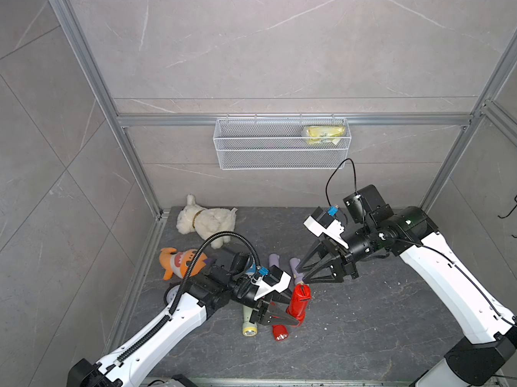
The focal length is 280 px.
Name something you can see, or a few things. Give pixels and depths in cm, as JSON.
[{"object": "yellow item in basket", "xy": [318, 134], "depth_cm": 86.4}]
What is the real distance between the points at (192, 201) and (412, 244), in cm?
94.0
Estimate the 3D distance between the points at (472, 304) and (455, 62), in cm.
76.1
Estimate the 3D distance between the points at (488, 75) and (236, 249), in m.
0.924
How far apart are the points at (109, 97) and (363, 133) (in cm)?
84.1
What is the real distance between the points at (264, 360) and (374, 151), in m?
0.828
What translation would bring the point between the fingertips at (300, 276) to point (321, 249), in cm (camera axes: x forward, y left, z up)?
1.2, -4.6, 5.3
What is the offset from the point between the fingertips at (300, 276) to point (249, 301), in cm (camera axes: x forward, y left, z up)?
3.9, 10.7, -6.0
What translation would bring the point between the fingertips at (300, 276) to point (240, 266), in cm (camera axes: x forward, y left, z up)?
3.6, 12.6, 1.5
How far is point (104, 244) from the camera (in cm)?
90.5
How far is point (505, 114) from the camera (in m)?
0.819
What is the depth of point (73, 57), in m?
0.773
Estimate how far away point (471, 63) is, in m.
0.822
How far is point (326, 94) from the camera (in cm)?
88.4
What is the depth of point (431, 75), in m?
0.847
